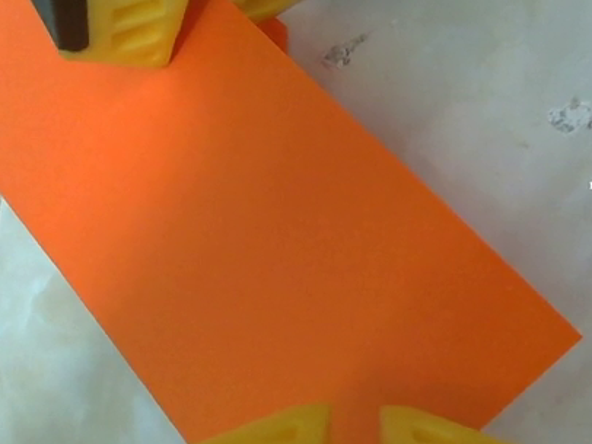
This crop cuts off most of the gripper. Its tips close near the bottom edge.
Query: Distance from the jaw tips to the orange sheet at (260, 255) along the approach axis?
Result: 42 mm
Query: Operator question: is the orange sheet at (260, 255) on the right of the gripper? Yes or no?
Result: No
